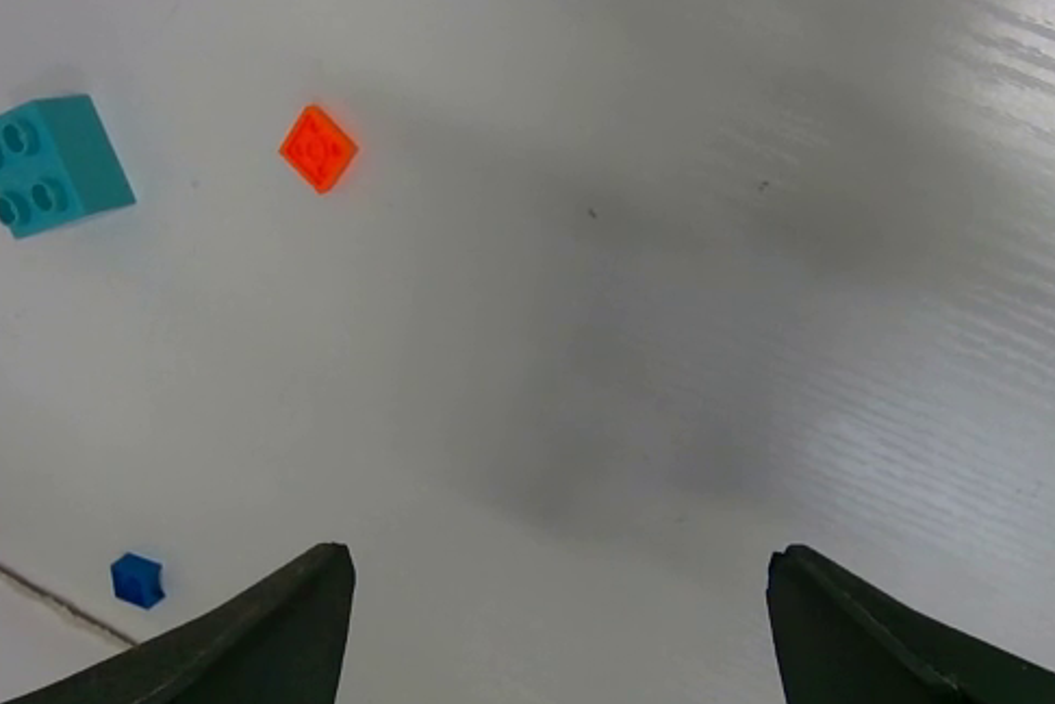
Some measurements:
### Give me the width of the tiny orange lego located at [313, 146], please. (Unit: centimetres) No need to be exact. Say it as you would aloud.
Two centimetres.

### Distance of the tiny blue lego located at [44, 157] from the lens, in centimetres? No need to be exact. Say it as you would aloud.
Twenty-three centimetres.

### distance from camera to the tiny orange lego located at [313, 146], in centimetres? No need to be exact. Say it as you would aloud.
Twenty-two centimetres.

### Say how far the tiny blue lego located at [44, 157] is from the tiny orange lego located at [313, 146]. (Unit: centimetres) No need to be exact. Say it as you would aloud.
Eight centimetres.

